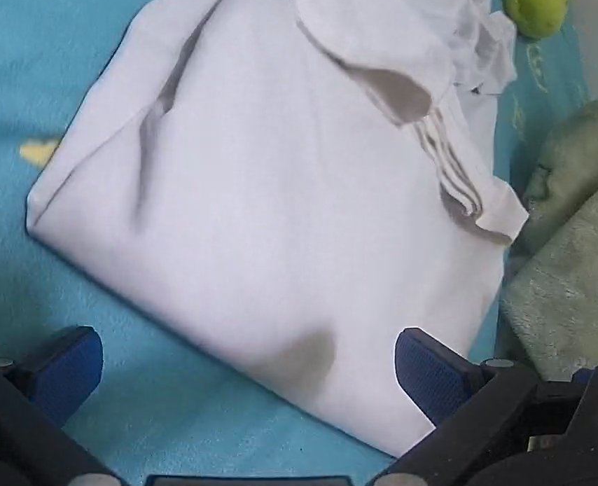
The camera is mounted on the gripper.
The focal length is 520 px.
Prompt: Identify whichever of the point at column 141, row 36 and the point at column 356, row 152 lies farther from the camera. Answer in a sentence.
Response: It would be the point at column 356, row 152.

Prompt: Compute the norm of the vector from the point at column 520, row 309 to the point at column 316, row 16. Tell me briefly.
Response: Somewhere around 33.6 cm.

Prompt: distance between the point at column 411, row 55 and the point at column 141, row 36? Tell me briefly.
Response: Straight line: 13.2 cm.

